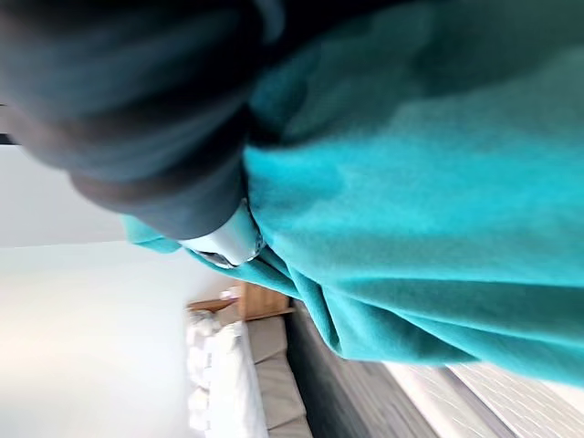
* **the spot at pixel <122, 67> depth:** 5.5 centimetres.
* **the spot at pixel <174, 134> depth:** 6.8 centimetres.
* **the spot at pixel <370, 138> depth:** 7.8 centimetres.
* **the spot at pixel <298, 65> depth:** 7.3 centimetres.
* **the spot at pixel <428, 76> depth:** 7.4 centimetres.
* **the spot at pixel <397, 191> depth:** 7.7 centimetres.
